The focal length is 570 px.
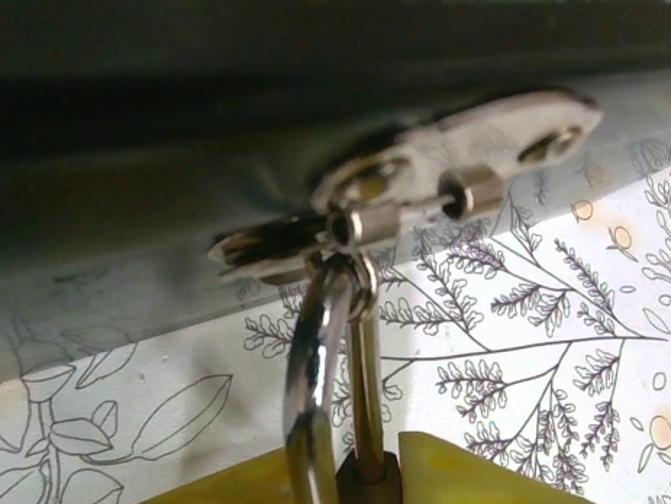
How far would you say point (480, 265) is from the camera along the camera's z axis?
13.7 cm

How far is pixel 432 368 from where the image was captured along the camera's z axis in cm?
12.3

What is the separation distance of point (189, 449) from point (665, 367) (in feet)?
0.432

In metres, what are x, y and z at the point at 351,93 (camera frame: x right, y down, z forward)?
(0.001, -0.010, 0.035)

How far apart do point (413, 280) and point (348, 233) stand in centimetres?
8.2

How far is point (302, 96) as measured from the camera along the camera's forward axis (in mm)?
34

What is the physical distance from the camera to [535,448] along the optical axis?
0.128 metres

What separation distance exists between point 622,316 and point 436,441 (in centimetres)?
9.3

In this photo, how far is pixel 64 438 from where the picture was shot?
90 millimetres

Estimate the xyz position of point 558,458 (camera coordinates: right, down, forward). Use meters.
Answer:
(0.052, 0.049, 0.130)

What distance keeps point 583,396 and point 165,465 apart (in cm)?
10.1

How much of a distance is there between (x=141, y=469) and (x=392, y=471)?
0.042 m

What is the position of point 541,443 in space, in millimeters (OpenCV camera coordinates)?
(48, 45, 130)

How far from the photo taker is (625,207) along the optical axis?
16.9 cm

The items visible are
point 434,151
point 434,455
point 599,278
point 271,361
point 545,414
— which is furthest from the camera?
point 599,278

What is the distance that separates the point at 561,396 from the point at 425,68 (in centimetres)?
12.1

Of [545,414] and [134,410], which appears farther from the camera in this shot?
[545,414]

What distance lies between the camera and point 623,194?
0.170 metres

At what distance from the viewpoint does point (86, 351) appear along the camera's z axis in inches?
3.45

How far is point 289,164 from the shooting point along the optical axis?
41 millimetres

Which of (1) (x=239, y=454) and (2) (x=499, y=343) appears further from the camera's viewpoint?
(2) (x=499, y=343)

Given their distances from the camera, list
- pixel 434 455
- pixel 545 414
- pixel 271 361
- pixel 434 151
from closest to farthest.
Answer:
pixel 434 151 → pixel 434 455 → pixel 271 361 → pixel 545 414
